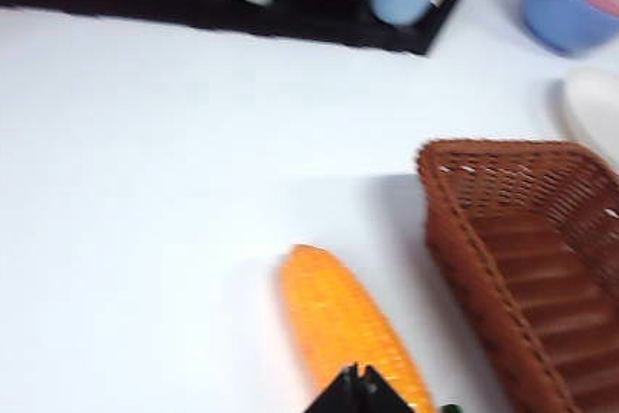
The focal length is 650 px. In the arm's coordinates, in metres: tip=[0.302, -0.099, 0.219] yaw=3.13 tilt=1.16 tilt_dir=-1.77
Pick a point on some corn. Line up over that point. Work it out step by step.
Corn: at (351, 331)
Spot straight below the gripper: below the image
Error right in the image ~ 0.055 m
Error up in the image ~ 0.132 m
Image right, in the arm's axes = (cos(yaw), sin(yaw)) = (cos(3.13), sin(3.13)) = (-1.000, 0.012)
Image up, in the arm's axes = (-sin(yaw), cos(yaw)) = (-0.012, -1.000)
Move = error right * image right + error up * image up = 0.055 * (-1.000, 0.012) + 0.132 * (-0.012, -1.000) = (-0.057, -0.131) m
New position = tip + move = (0.302, -0.099) + (-0.057, -0.131) = (0.245, -0.230) m
Length of the move = sqrt((-0.057)**2 + (-0.131)**2) = 0.143 m
Lined up before the move (within 0.02 m)? 0.143 >= 0.02, so no
